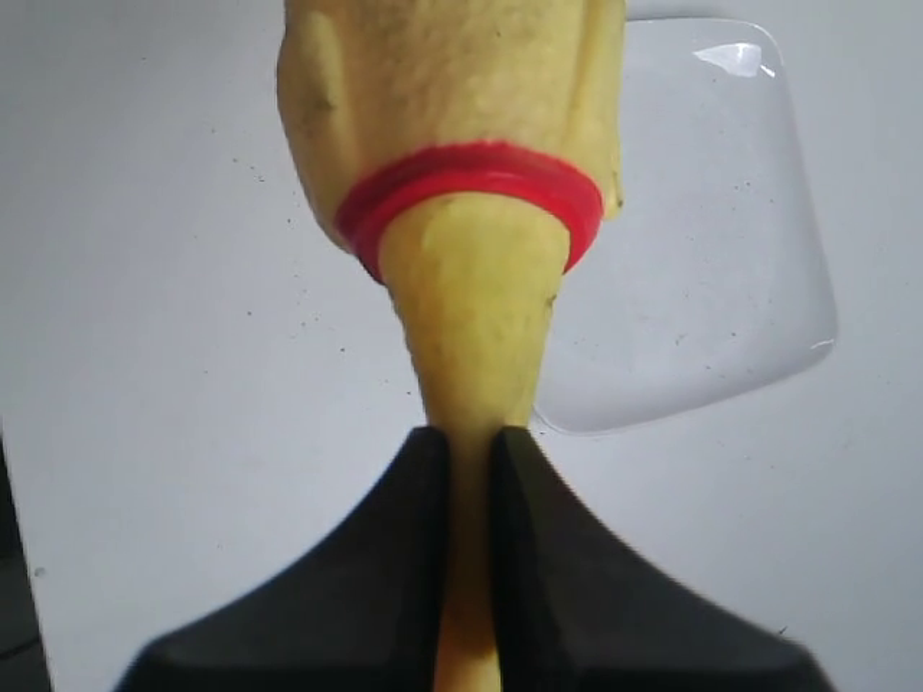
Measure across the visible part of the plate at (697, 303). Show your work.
Actual size ≈ 26.0 cm
Edge pixels: (676, 413), (760, 30)
Size in the image = √((760 − 676)² + (413 − 30)²) = 392 px
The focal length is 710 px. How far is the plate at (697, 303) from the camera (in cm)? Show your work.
Depth = focal length × actual size / size in the image = 710 × 26.0 / 392 = 47.1 cm
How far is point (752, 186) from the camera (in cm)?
47.1
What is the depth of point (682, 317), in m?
0.448
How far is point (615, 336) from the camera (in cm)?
43.3
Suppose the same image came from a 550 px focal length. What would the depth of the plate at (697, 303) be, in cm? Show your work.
Depth = focal length × actual size / size in the image = 550 × 26.0 / 392 = 36.5 cm
